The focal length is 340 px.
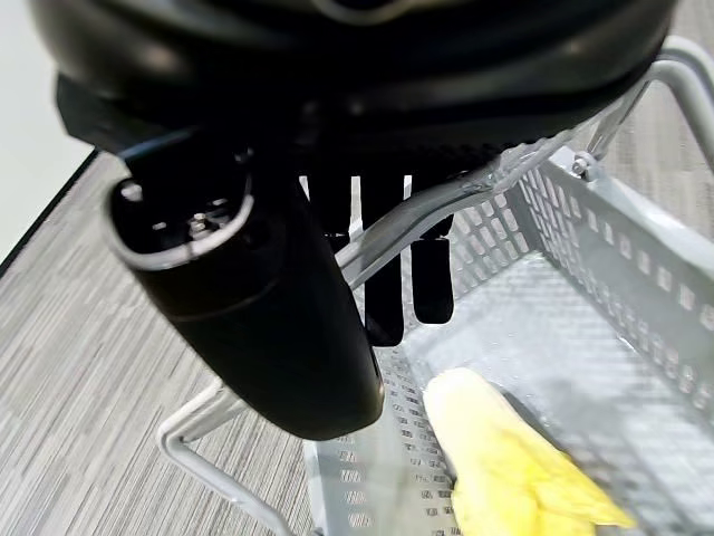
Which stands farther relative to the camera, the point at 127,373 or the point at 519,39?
the point at 127,373

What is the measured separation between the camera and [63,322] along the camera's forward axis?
149.2cm

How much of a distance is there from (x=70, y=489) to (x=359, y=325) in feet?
4.25

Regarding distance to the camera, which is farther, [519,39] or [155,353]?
[155,353]

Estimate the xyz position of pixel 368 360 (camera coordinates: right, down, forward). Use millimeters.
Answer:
(3, 19, 80)

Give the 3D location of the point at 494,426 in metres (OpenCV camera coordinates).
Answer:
(0.123, 0.131, 0.300)

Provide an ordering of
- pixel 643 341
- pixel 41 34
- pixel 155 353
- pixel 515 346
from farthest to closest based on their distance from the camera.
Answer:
pixel 155 353, pixel 515 346, pixel 643 341, pixel 41 34

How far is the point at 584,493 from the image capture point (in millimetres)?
247

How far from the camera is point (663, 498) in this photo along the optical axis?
24.9 cm

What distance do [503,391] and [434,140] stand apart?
0.36 meters

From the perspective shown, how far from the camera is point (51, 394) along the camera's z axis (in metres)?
1.22

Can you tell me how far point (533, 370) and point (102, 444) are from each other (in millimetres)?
1166

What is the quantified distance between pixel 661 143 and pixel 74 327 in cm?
200.1

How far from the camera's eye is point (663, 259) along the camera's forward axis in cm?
17.9

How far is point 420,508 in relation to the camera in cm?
27.9

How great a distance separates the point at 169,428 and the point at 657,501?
0.34 meters

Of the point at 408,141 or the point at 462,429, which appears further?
the point at 462,429

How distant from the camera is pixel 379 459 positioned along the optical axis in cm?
28.9

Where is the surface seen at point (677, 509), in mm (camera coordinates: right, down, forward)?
(238, 171, 244)

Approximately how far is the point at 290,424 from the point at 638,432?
32.7cm

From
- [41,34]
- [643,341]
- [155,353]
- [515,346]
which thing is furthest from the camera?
[155,353]

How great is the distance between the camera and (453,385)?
13.45 inches

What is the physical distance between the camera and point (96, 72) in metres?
0.04
